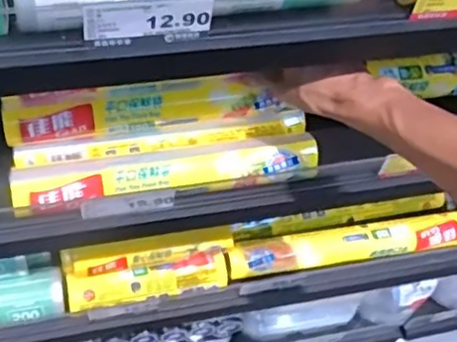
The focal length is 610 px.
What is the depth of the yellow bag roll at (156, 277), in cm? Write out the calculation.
Opposite edges: (65, 295), (228, 266)
Real size ≈ 21.0 cm
Size in the image = √((228 - 65)² + (295 - 266)²) = 166 px
Depth = focal length · real size / size in the image = 610 · 21.0 / 166 = 77.2 cm
